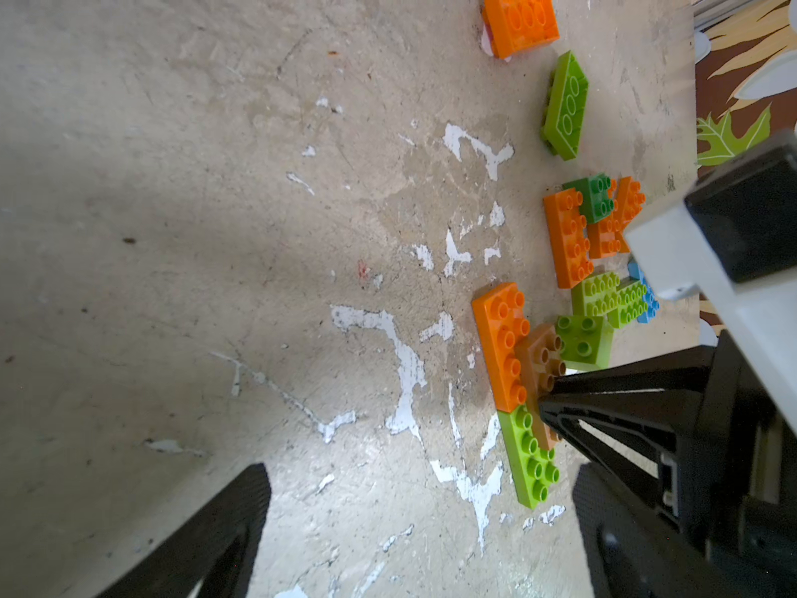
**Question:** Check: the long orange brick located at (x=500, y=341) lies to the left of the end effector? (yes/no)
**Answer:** No.

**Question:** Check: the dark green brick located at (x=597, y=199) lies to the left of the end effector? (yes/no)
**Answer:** No.

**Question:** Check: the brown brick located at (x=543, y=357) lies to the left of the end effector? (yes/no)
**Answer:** No.

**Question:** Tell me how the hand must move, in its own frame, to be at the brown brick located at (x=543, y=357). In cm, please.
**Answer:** The fingertips will meet the brown brick located at (x=543, y=357) after a gripper-frame move of 6.9 cm to the right, 3.3 cm down and 9.8 cm forward.

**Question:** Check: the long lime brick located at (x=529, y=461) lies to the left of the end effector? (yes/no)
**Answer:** No.

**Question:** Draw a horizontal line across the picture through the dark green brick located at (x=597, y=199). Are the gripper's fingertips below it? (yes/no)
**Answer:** Yes.

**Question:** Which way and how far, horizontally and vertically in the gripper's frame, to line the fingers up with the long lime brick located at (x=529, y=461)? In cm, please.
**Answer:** The sideways and vertical offset from the gripper's axis to the long lime brick located at (x=529, y=461) is 6.2 cm to the right and 8.9 cm down.

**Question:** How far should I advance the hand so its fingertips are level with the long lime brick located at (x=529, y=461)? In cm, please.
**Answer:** Still 7.7 cm.

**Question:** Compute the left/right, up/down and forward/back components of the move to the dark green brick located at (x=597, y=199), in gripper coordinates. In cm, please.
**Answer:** Shift 12.9 cm to the right, 3.3 cm up and 19.2 cm forward.

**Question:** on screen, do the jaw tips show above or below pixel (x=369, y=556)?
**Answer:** In the photo, the jaw tips are above pixel (x=369, y=556).

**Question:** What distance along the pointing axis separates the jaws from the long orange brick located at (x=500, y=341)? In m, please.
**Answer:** Approx. 0.091 m.

